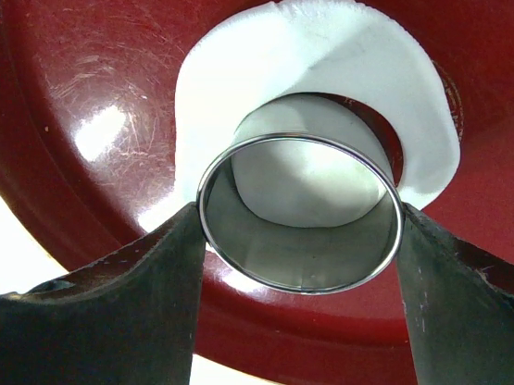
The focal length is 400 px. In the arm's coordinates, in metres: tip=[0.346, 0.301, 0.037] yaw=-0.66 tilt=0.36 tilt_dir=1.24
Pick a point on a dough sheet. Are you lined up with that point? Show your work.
Dough sheet: pixel (316, 47)
Where the gripper would land: (306, 194)
Offset right in the image: about 0.003 m
Offset up in the image: about 0.057 m
Image right, in the arm's axes = (cos(yaw), sin(yaw)) = (cos(-0.66), sin(-0.66)) = (0.790, -0.613)
Image up, in the arm's axes = (-sin(yaw), cos(yaw)) = (0.613, 0.790)
Move = offset right * image right + offset up * image up = 0.003 * (0.790, -0.613) + 0.057 * (0.613, 0.790) = (0.037, 0.043) m
New position = tip + move = (0.346, 0.301) + (0.037, 0.043) = (0.383, 0.344) m
Length of the move = sqrt(0.037^2 + 0.043^2) = 0.057 m
Lined up (within 0.02 m)? 0.057 >= 0.02, so no
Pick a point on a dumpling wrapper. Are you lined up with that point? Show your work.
Dumpling wrapper: pixel (307, 183)
Where the gripper would land: (306, 194)
Offset right in the image: about 0.000 m
Offset up in the image: about 0.005 m
Image right, in the arm's axes = (cos(yaw), sin(yaw)) = (cos(-0.66), sin(-0.66)) = (0.790, -0.613)
Image up, in the arm's axes = (-sin(yaw), cos(yaw)) = (0.613, 0.790)
Move = offset right * image right + offset up * image up = 0.000 * (0.790, -0.613) + 0.005 * (0.613, 0.790) = (0.003, 0.004) m
New position = tip + move = (0.346, 0.301) + (0.003, 0.004) = (0.349, 0.305) m
Length of the move = sqrt(0.003^2 + 0.004^2) = 0.005 m
Lined up (within 0.02 m)? 0.005 < 0.02, so yes
